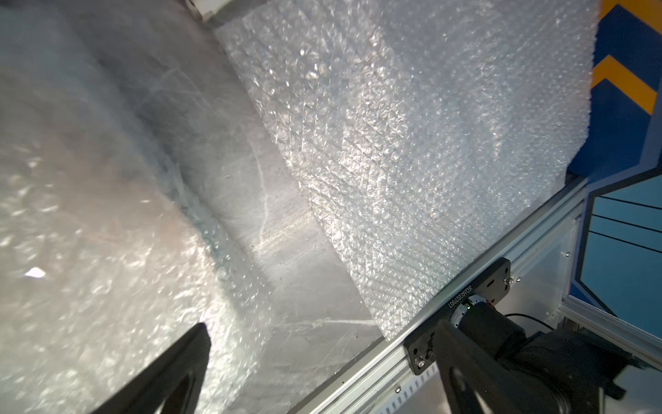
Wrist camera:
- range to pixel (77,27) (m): 0.108
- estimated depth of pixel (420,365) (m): 0.305
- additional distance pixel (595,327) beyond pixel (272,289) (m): 0.278
